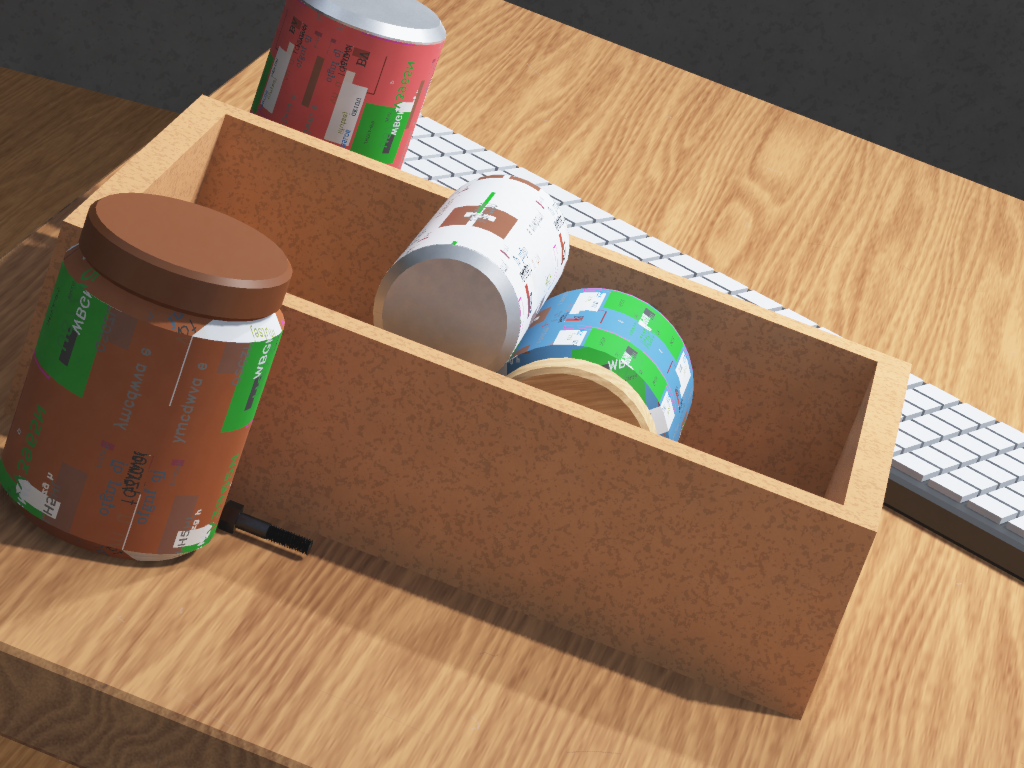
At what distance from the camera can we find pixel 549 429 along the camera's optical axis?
126.9cm

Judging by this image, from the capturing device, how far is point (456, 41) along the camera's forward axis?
1.96 m

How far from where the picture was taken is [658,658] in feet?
4.22

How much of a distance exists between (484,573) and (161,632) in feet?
0.49

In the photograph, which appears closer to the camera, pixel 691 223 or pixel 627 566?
pixel 627 566

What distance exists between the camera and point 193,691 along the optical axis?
3.769ft

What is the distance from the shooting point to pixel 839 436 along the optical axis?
1449 millimetres

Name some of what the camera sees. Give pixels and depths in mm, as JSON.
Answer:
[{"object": "jar", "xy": [146, 377], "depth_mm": 1191}, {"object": "bolt", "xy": [260, 528], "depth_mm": 1267}]

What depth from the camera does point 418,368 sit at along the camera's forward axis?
127.0 centimetres

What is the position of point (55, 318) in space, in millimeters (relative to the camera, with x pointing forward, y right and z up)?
(1207, -149, 21)

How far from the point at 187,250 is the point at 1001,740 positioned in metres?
0.35

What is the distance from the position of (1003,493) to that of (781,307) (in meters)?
0.18

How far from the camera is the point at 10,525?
121.6 centimetres

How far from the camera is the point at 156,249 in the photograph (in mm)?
1190

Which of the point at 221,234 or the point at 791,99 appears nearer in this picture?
the point at 221,234

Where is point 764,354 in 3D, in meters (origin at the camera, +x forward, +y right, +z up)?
(1.444, 0.099, 0.012)

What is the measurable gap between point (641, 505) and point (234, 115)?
0.918 ft

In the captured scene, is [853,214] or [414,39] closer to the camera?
[414,39]
